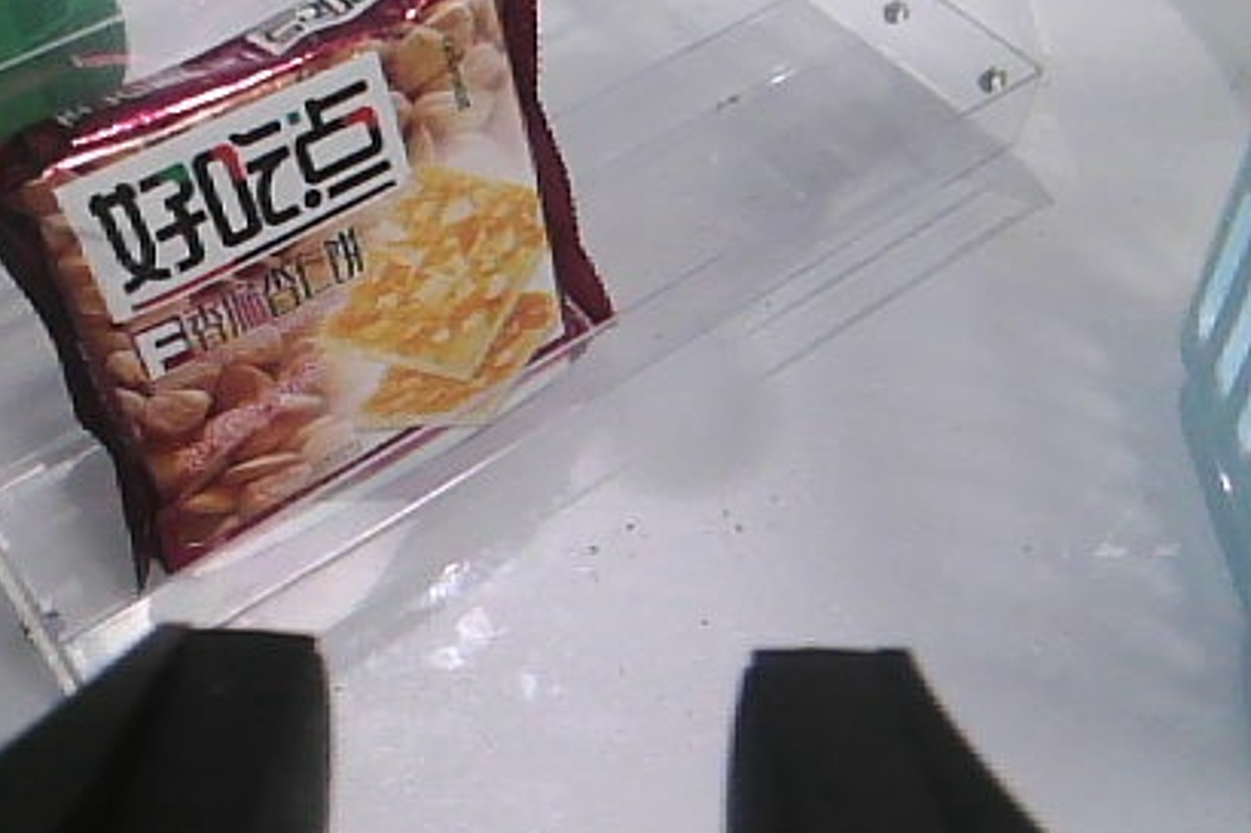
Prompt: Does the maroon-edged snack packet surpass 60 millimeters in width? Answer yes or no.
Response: Yes.

